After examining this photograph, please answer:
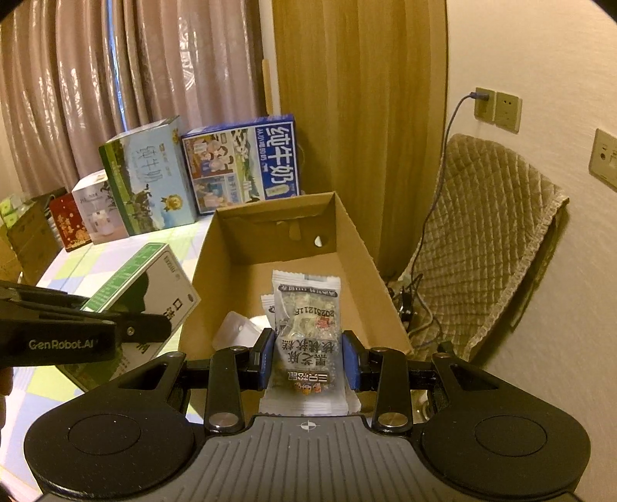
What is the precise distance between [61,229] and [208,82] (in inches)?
42.40

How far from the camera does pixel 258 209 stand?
48.7cm

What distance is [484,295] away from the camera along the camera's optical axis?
0.607 m

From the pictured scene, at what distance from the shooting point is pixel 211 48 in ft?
3.736

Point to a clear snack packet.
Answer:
(305, 332)

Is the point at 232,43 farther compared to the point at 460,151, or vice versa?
the point at 232,43

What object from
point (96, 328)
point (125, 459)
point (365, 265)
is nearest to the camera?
point (125, 459)

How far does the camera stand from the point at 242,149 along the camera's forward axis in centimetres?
64.5

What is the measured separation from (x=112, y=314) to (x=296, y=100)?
0.713 meters

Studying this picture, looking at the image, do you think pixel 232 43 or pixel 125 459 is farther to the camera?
pixel 232 43

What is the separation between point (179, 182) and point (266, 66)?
0.627 meters

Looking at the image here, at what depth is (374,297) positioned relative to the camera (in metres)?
0.339

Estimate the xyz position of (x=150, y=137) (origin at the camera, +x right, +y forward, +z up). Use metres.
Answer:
(-0.364, 0.551, 0.301)

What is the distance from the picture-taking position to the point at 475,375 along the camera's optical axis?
0.240 feet

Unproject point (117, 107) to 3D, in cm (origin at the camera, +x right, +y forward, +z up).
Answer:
(-104.2, 115.7, 88.1)

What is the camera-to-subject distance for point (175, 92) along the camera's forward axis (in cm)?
123.0

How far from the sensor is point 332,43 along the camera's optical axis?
1.914 ft

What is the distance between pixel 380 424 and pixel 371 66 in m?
0.832
